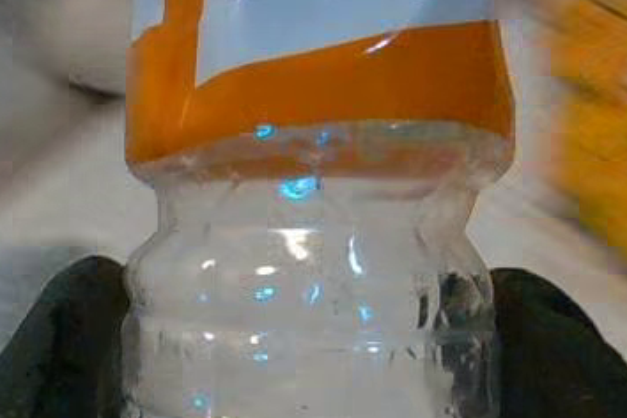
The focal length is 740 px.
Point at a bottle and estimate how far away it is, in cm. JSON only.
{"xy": [319, 94], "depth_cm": 7.2}
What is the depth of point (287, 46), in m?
0.07
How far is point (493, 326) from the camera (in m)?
0.08
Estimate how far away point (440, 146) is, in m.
0.07
